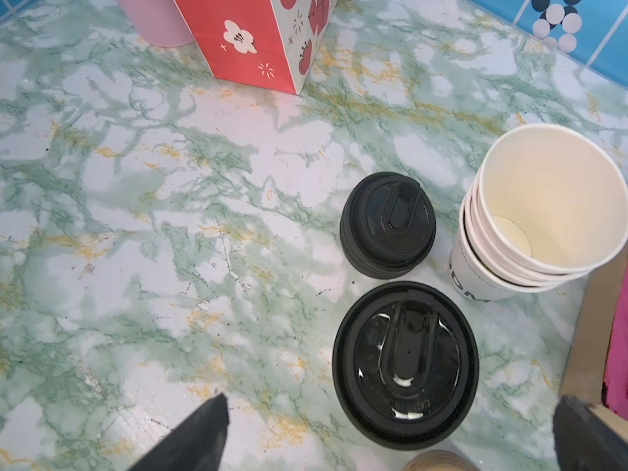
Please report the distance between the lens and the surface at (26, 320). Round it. ~38cm
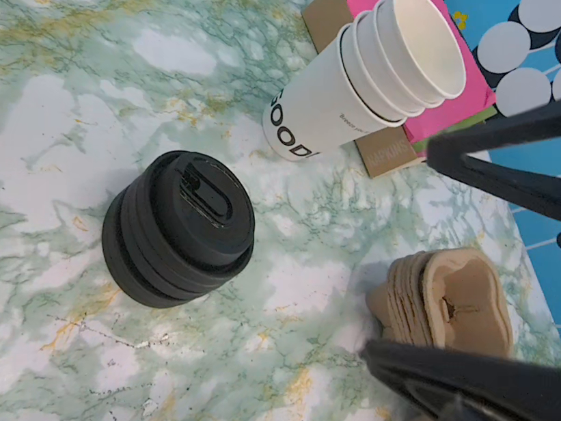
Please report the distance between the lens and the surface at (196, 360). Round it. ~33cm
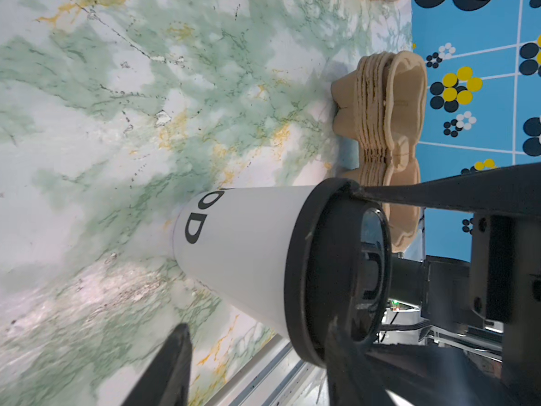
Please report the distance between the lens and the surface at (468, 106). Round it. ~66cm
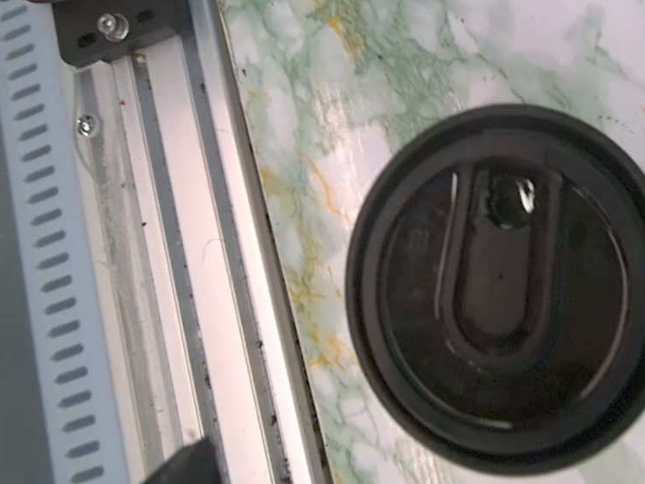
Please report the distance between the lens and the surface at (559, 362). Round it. ~13cm
